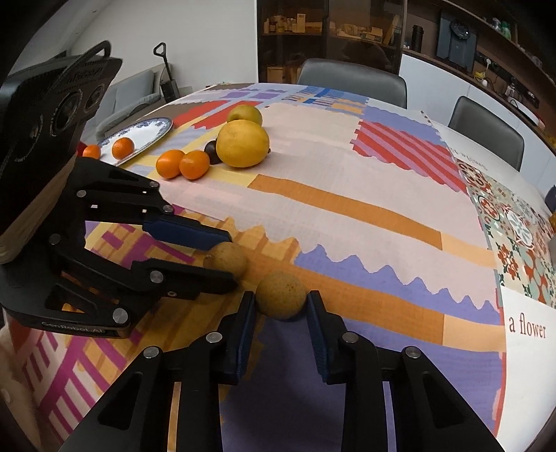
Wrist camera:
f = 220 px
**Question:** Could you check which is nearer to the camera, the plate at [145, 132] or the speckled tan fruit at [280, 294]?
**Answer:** speckled tan fruit

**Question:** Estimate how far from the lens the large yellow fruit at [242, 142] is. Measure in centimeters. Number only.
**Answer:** 18

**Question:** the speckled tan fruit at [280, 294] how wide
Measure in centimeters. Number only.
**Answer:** 3

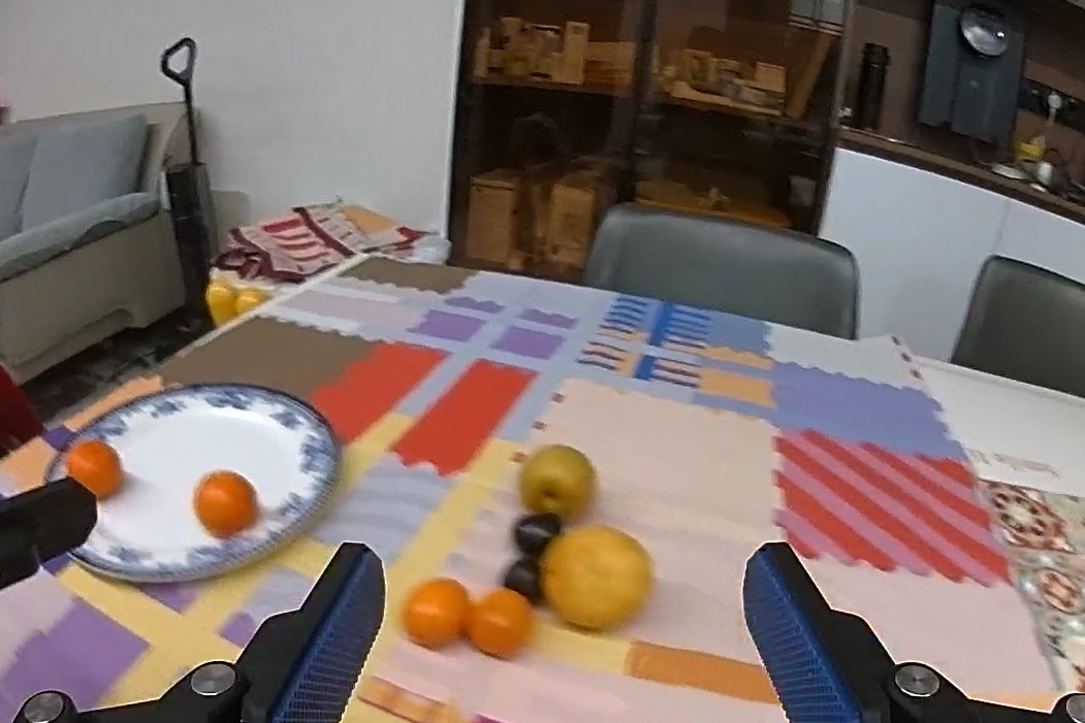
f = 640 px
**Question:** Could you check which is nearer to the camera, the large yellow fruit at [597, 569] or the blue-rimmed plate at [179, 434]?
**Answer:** large yellow fruit

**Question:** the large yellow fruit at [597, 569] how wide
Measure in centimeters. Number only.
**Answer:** 5

